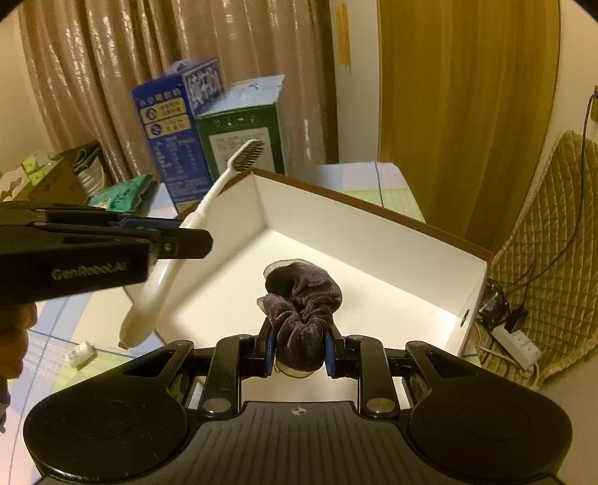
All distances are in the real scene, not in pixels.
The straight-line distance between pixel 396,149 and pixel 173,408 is 63.5 centimetres.
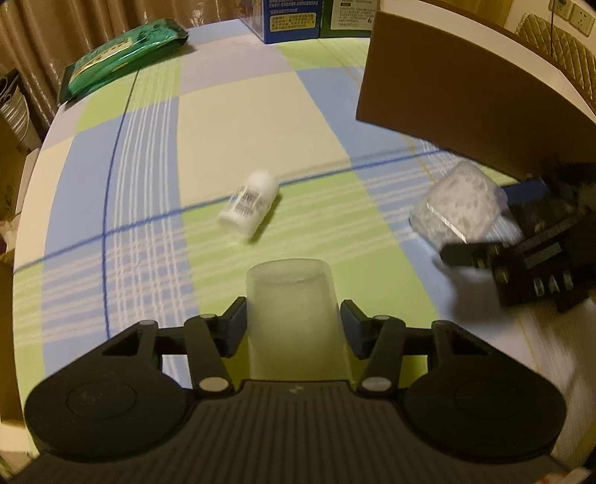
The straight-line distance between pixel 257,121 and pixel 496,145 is 24.2 centimetres.
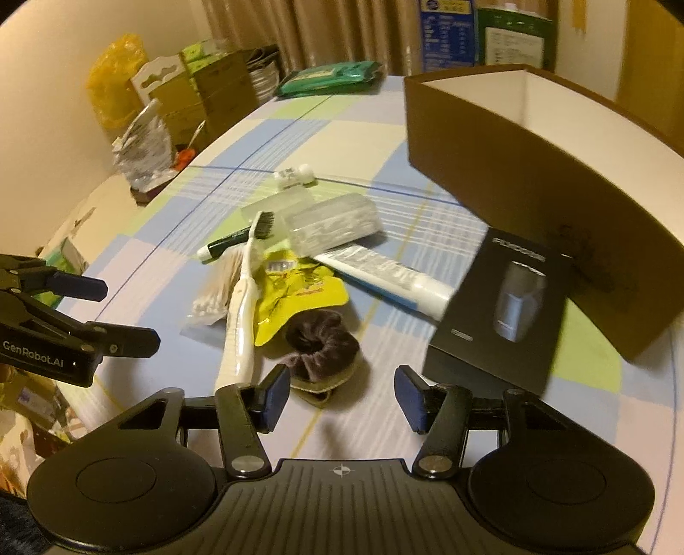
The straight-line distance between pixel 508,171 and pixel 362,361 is 20.1 centimetres.
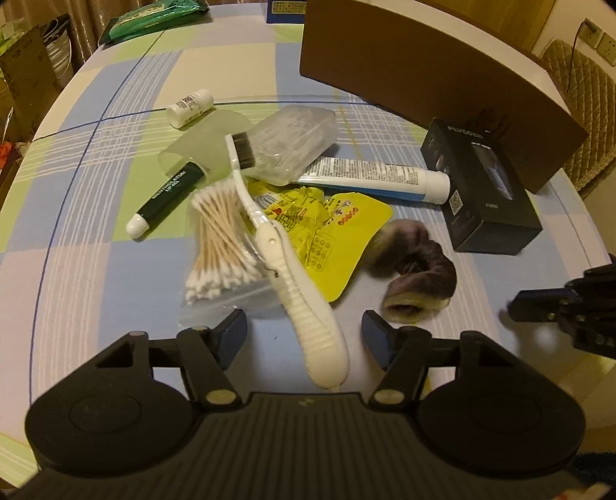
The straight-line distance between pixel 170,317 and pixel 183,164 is 13.1 centimetres.
